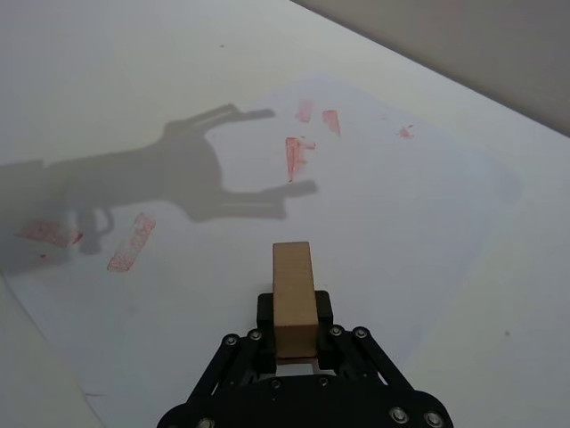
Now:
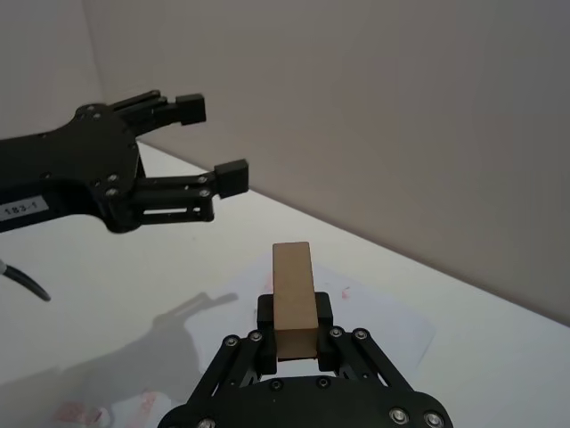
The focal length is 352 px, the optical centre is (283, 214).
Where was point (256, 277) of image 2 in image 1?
[292, 95]
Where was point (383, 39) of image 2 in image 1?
out of view
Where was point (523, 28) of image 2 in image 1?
out of view
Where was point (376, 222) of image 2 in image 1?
[456, 48]
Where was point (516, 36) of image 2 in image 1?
out of view
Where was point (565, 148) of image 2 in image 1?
out of view
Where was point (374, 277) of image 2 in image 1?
[444, 115]
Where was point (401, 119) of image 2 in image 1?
out of view
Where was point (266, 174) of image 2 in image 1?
out of view
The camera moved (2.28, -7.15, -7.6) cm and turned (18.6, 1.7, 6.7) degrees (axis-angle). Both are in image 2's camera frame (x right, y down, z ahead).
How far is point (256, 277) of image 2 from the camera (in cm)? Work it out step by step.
Match in image 1: (292, 95)
Lens distortion: small
With the camera's turn undone = (292, 95) rotated by (-18.6, -1.7, -6.7) degrees = (275, 214)
Parallax in y = 214 - 277 = -63 px
Pixels from centre = 214 - 214 = 0 px
Depth = (focal length × move down - pixels from centre × move ahead) / parallax = (352 × (-7.15) - 0 × (-7.6)) / (-63) = (-2516.8 - 0) / (-63) = -2516.8 / (-63) = 39.9 cm
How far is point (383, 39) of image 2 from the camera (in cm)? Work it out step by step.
Match in image 1: out of view, so can't triangulate
Estimated depth ≈ 34.5 cm
